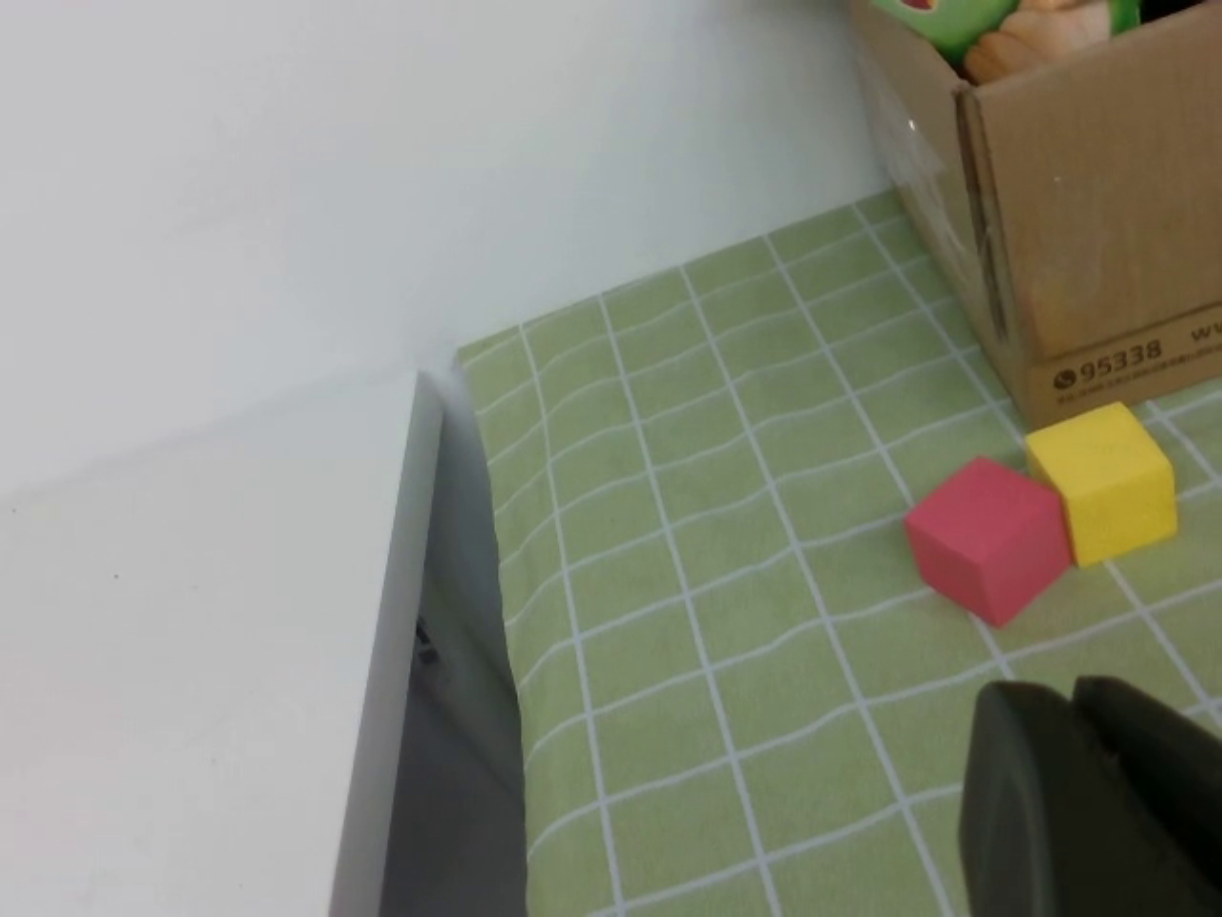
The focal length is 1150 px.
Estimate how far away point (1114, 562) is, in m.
0.432
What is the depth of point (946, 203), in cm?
47.8
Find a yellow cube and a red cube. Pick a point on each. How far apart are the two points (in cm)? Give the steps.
Yellow cube: at (1106, 484), depth ≈ 41.2 cm
Red cube: at (984, 541), depth ≈ 41.2 cm
Difference across the image ≈ 4.7 cm
Depth difference = 41.2 - 41.2 = 0.0 cm
Distance = √(difference across the image² + depth difference²) = √(4.7² + 0.0²) = 4.7 cm
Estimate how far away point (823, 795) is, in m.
0.404
